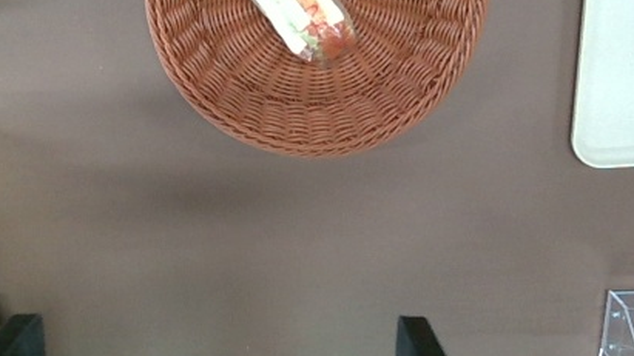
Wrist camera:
hey, quick one: which side does the basket near (219, 80) need to scoot toward to be centred horizontally in the picture?
right
To steer the gripper away from the basket near (219, 80), which vertical direction in the image is correct?
down
